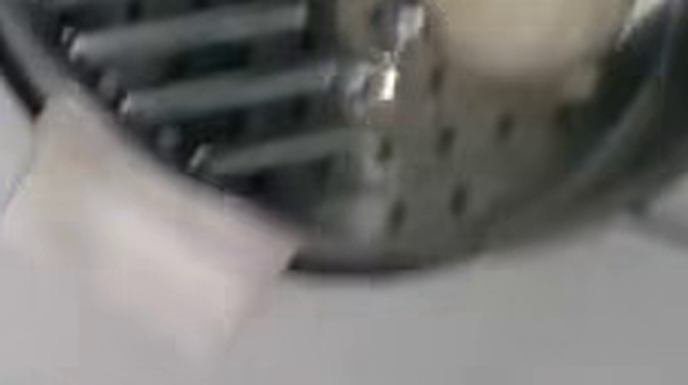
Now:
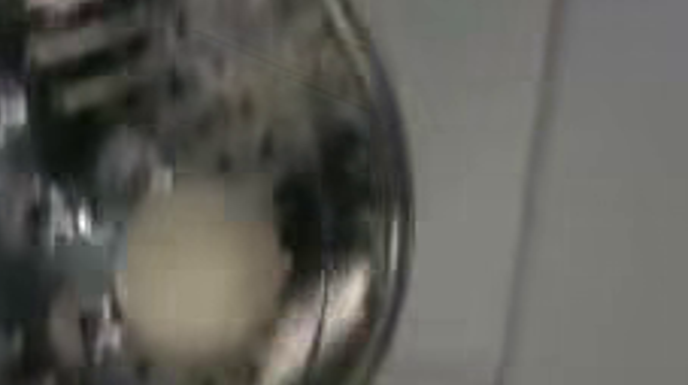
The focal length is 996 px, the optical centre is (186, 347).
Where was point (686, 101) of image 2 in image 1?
out of view
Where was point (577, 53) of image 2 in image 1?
out of view
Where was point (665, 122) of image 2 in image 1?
out of view
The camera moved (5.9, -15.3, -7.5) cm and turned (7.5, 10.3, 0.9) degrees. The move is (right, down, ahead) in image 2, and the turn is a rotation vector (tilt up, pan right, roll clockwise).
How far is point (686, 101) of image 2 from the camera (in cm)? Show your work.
Same point in image 1: out of view, so can't triangulate
Estimated depth ≈ 65.4 cm
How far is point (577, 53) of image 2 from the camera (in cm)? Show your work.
Same point in image 1: out of view, so can't triangulate
Estimated depth ≈ 73.1 cm
